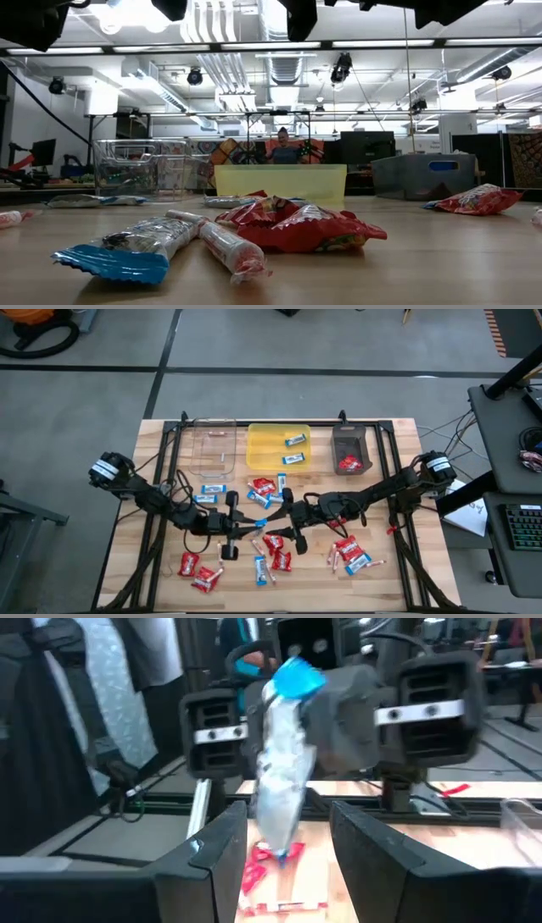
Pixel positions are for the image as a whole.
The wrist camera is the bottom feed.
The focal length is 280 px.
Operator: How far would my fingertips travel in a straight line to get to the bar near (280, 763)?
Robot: 2.2 centimetres.
